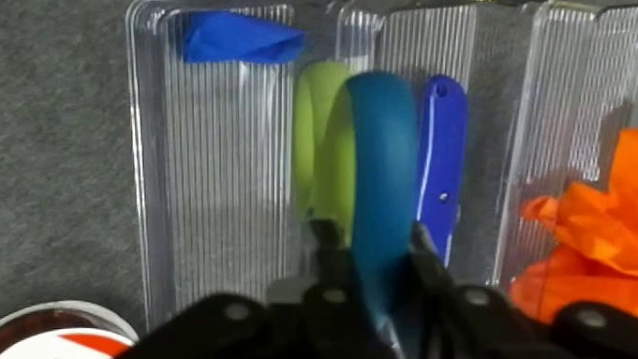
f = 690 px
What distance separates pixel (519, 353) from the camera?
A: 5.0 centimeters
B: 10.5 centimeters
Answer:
B
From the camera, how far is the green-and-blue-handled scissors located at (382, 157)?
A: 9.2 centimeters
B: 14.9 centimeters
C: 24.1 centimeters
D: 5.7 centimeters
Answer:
B
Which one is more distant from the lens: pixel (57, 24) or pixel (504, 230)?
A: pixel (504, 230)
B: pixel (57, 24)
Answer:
A
